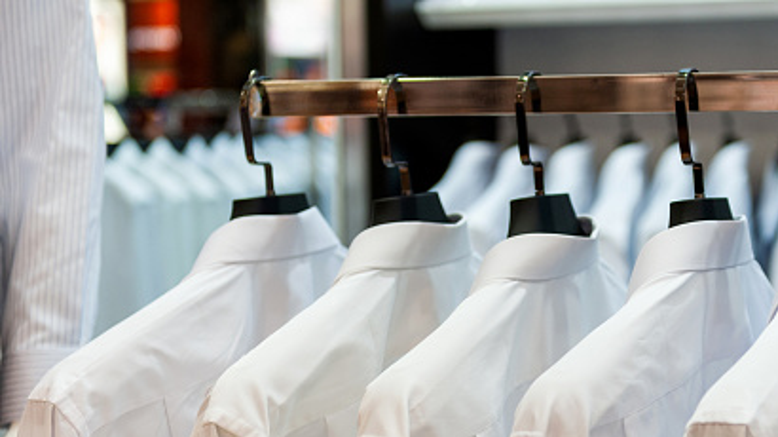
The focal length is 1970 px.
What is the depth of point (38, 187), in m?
2.079
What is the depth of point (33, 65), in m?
2.104
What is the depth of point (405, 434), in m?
1.619
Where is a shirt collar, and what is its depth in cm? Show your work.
Position in the image: (268, 238)
Edge pixels: (200, 251), (333, 230)
Apparent size = sqrt((333 - 200)**2 + (251 - 230)**2) = 135 px
Physical size ~ 13.0 cm
Depth = focal length * physical size / apparent size = 1970 * 13.0 / 135 = 189.7 cm
